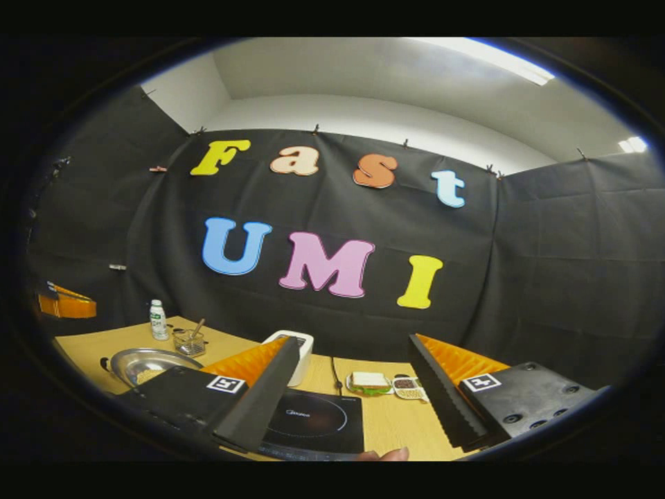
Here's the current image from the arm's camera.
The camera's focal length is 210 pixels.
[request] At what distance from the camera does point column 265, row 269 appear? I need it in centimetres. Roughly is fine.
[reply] The camera is 88 centimeters from point column 265, row 269.
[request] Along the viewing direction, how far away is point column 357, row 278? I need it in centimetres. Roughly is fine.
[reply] Around 85 centimeters.
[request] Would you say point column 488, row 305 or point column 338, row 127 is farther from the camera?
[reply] My answer is point column 338, row 127.
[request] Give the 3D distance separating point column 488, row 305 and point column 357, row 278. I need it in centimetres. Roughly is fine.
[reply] roughly 66 centimeters
